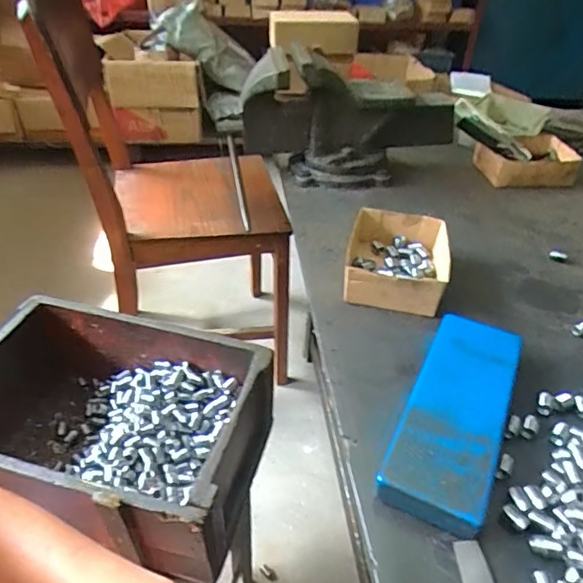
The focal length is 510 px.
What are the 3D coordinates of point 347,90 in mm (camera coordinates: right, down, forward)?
(93, -335, 855)

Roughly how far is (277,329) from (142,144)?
4.430ft

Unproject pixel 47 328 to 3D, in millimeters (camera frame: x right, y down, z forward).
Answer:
(-347, 52, 727)

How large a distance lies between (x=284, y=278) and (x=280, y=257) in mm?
71

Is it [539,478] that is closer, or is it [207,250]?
[539,478]

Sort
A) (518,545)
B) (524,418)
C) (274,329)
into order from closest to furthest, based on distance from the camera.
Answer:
1. (518,545)
2. (524,418)
3. (274,329)

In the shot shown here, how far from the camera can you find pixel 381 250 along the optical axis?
0.730m

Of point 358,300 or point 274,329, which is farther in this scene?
point 274,329

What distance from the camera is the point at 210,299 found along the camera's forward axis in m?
1.642

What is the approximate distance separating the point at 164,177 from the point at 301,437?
27.99 inches

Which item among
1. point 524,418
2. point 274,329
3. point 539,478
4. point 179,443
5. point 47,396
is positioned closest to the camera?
point 539,478

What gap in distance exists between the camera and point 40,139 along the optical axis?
2377 mm

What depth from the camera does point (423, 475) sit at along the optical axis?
1.398ft

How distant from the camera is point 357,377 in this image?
1.824 ft

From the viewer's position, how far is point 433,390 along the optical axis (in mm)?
503

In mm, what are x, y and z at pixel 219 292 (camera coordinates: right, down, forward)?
(-229, 3, 1626)

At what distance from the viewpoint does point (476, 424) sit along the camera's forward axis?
472 mm

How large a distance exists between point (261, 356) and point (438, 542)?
0.978ft

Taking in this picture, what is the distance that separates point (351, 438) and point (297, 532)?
24.06 inches

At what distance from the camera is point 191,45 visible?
2133mm

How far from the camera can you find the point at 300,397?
128.9cm

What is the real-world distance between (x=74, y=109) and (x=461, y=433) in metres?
0.745

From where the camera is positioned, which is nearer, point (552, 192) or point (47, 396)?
point (47, 396)
